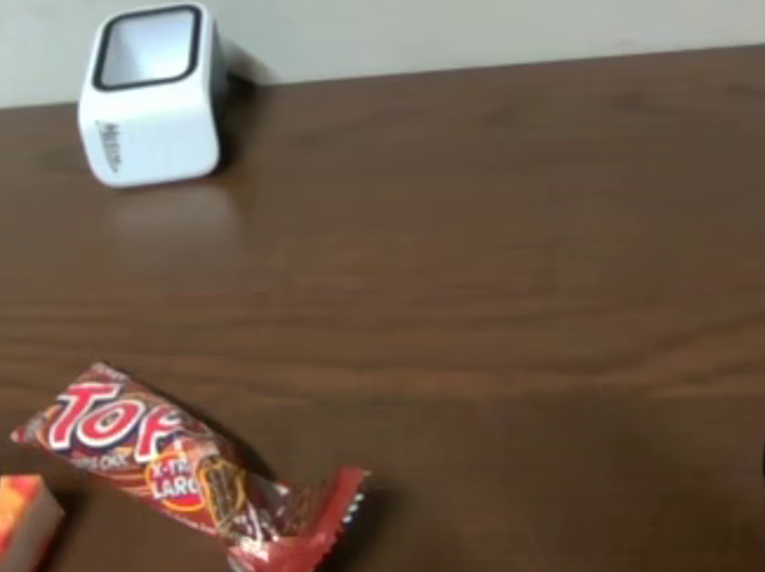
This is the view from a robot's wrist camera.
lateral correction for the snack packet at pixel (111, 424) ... left
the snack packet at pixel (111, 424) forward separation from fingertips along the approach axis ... 15.2 centimeters
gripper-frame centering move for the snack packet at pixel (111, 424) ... 9.9 centimeters left, 13.1 centimeters down
